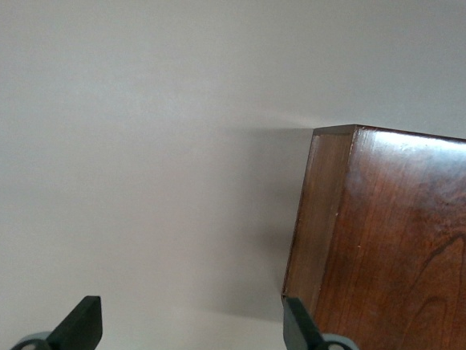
Sideways adjustment for the dark wooden box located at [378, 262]?
8.9 inches right
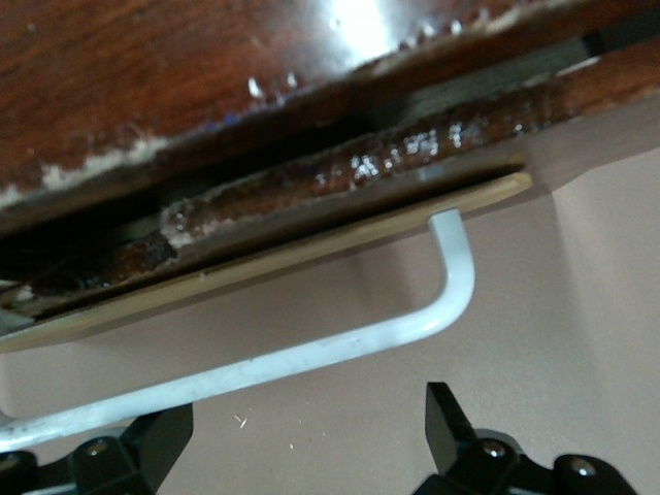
Sideways adjustment for the handle?
3.0 inches left
